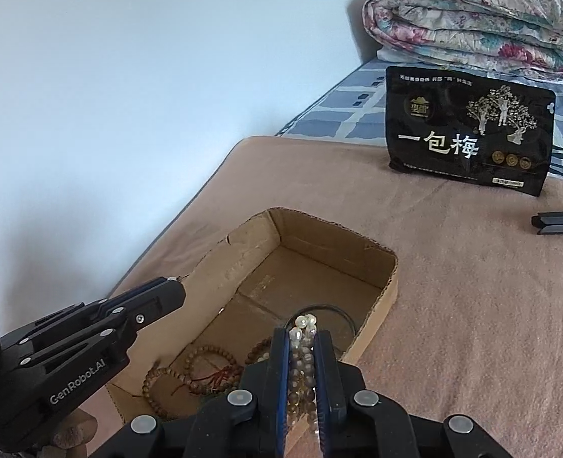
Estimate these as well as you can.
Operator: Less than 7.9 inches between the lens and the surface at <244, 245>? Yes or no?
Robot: no
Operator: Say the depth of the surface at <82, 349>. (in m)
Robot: Roughly 0.109 metres from the viewpoint.
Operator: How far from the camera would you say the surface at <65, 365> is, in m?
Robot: The camera is 0.094 metres from the surface at <65, 365>.
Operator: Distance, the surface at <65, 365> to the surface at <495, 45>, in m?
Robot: Roughly 1.109 metres.
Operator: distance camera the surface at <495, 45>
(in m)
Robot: 0.653 metres or so.
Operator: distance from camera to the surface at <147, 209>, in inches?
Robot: Around 18.4 inches.
